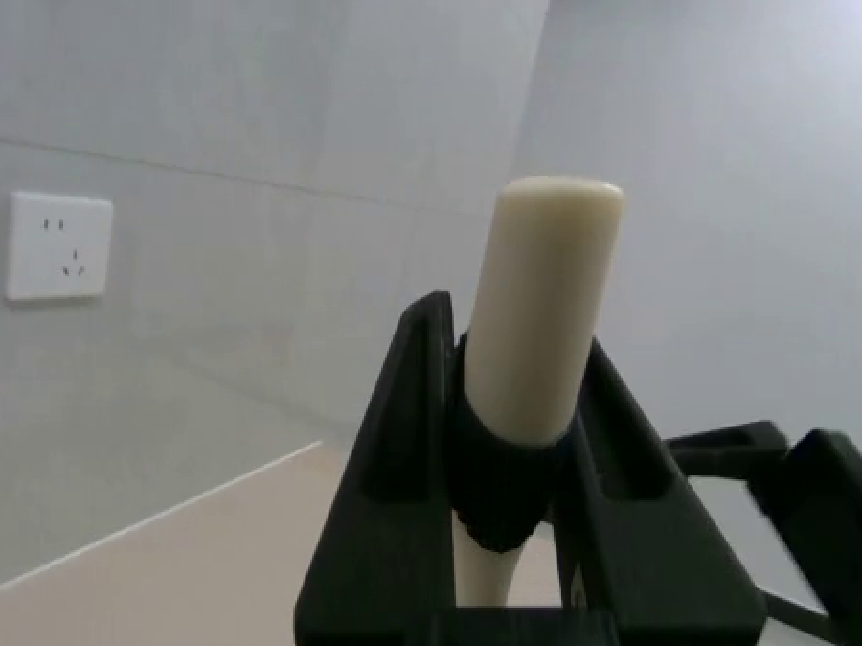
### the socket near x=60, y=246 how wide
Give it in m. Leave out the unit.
0.087

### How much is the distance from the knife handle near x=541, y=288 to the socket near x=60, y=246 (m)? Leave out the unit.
0.577

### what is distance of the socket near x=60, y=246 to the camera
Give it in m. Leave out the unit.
0.528

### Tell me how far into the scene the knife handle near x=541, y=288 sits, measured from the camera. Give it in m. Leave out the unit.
0.068

